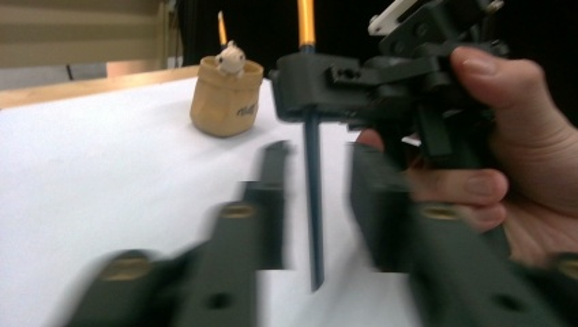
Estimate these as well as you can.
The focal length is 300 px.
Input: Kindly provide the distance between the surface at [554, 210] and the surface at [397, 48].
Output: Roughly 12.9 cm.
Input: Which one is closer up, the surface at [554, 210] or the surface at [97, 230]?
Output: The surface at [554, 210].
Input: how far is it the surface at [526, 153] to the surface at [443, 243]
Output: Roughly 13.2 cm.
